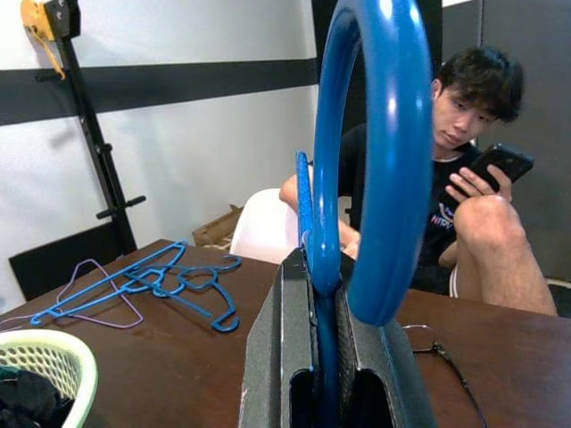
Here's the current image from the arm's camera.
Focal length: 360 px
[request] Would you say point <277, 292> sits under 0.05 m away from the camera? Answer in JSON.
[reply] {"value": false}
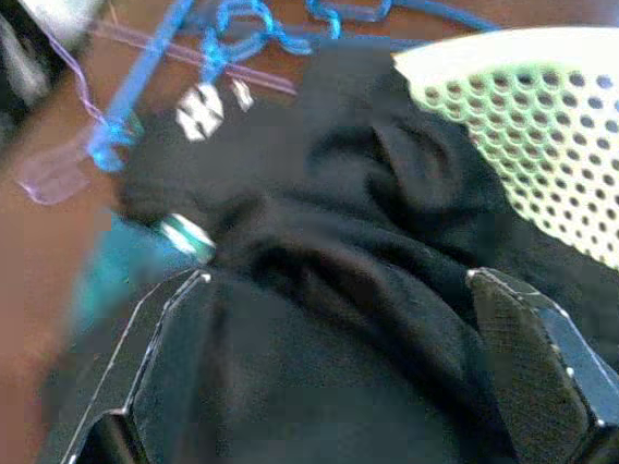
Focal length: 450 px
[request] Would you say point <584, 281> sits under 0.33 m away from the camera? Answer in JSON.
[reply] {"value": true}
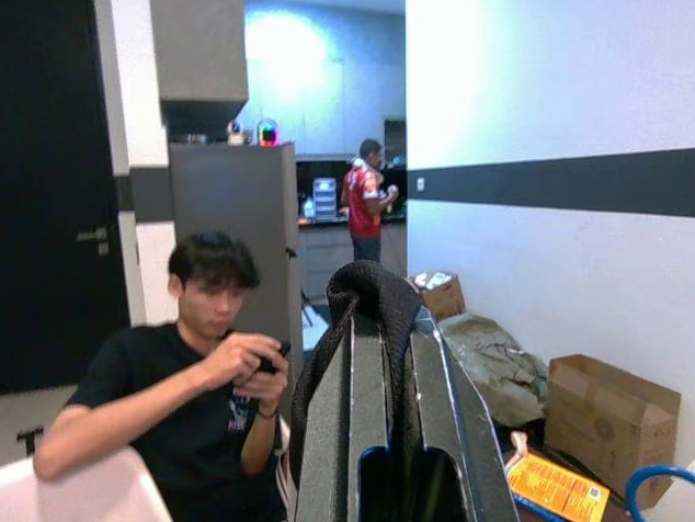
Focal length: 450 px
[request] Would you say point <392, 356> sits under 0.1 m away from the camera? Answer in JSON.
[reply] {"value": true}
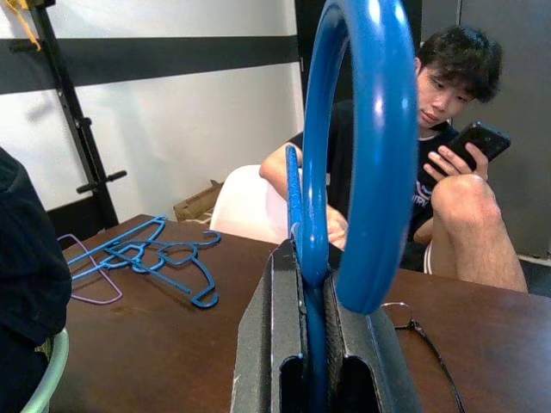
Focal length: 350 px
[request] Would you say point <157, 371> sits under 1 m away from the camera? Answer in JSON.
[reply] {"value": true}
